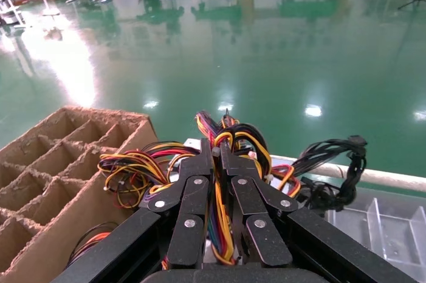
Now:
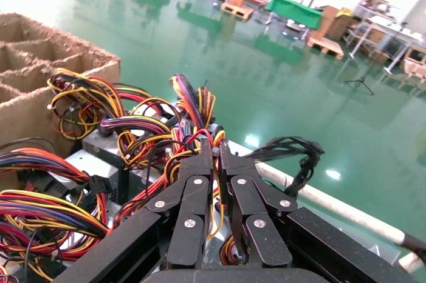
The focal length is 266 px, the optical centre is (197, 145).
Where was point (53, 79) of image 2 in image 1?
[101, 165]
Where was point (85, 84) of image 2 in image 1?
[125, 162]
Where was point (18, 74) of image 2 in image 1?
[77, 163]
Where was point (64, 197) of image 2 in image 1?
hidden
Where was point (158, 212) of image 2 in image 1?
on the gripper
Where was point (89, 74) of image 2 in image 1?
[127, 143]
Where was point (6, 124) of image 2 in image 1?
[81, 214]
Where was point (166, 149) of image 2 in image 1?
hidden
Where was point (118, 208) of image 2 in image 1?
hidden
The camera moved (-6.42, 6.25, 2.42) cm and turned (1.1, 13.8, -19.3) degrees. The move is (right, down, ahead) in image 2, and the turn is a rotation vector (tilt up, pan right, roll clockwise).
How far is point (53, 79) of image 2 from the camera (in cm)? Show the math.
Same point in image 1: (101, 165)
Lens distortion: small
Corrected for the turn = (101, 165) rotated by (-1.1, -13.8, 19.3) degrees = (19, 124)
Disparity in y = 124 - 79 = 45 px
Pixels from centre = 124 - 145 = -21 px
Depth = (focal length * move down - pixels from centre * move ahead) / disparity = (266 * 6.25 - (-21) * 2.42) / 45 = (1662.5 - (-50.82)) / 45 = 1713.32 / 45 = 38.1 cm
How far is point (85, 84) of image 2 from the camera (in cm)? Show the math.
Same point in image 1: (125, 162)
Lens distortion: small
Corrected for the turn = (125, 162) rotated by (-1.1, -13.8, 19.3) degrees = (48, 130)
Disparity in y = 130 - 84 = 46 px
Pixels from centre = 130 - 145 = -15 px
Depth = (focal length * move down - pixels from centre * move ahead) / disparity = (266 * 6.25 - (-15) * 2.42) / 46 = (1662.5 - (-36.3)) / 46 = 1698.8 / 46 = 36.9 cm
